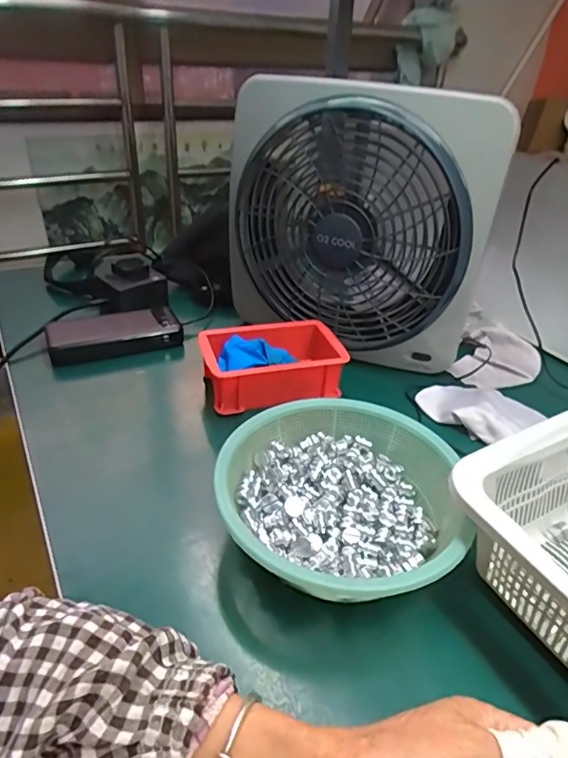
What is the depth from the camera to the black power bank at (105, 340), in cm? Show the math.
Edge pixels: (47, 345), (181, 326)
Actual size across the view ~ 16.4 cm
Size in pixels = sqrt((181 - 47)**2 + (345 - 326)**2) = 135 px
Focal length ~ 500 px
Depth = focal length * actual size / size in pixels = 500 * 16.4 / 135 = 60.7 cm
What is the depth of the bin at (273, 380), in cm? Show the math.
Edge pixels: (204, 376), (348, 352)
Actual size across the view ~ 16.0 cm
Size in pixels = sqrt((348 - 204)**2 + (376 - 352)**2) = 146 px
Depth = focal length * actual size / size in pixels = 500 * 16.0 / 146 = 54.8 cm
